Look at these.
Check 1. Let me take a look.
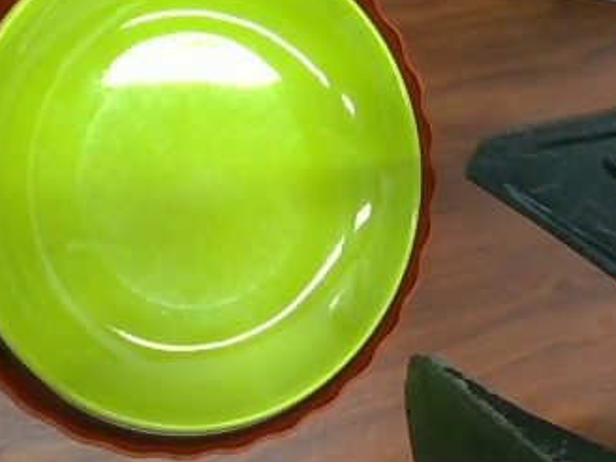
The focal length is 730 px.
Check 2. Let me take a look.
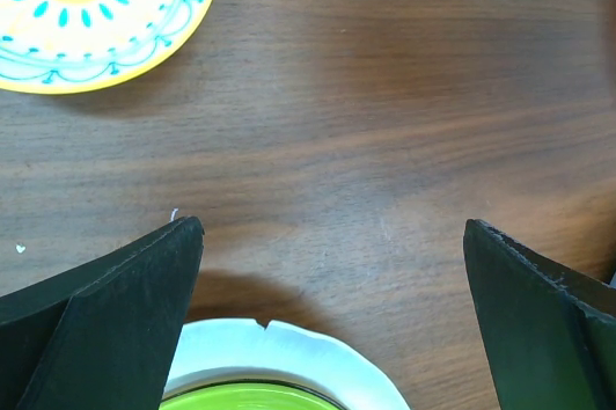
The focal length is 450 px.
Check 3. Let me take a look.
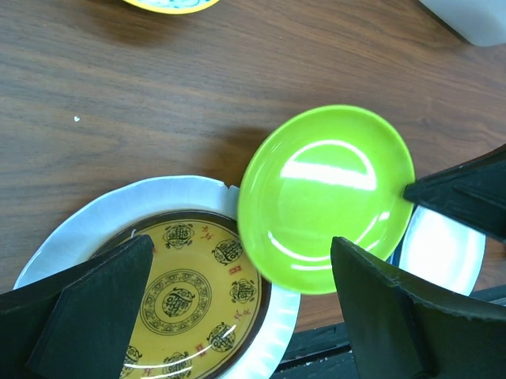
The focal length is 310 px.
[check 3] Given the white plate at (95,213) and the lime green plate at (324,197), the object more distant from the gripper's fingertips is the lime green plate.
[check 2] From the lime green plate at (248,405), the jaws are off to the right as seen in the photo.
